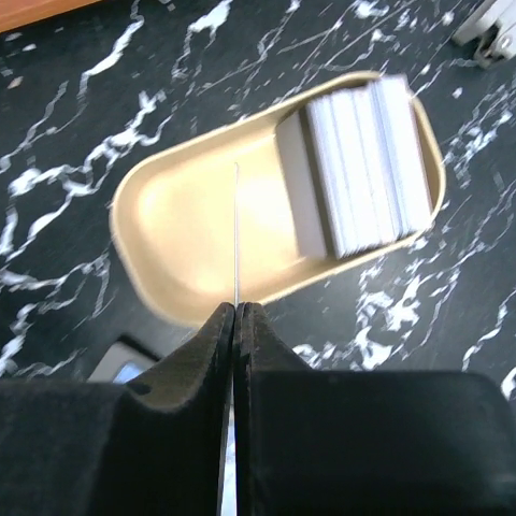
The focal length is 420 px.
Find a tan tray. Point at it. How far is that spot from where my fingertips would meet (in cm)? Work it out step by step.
Where the fingertips would meet: pixel (236, 309), depth ~ 14.9 cm
Tan tray: pixel (174, 209), depth ~ 27.5 cm
Ahead = object depth - fingertip depth = 27.5 - 14.9 = 12.6 cm
Right of the fingertips ~ -4.7 cm
Down from the fingertips ~ -5.1 cm
Distance = sqrt(ahead**2 + right**2 + down**2) = sqrt(12.6**2 + (-4.7)**2 + (-5.1)**2) = 14.4 cm
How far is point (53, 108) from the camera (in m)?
0.272
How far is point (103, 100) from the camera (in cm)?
27.3
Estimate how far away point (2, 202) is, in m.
0.276
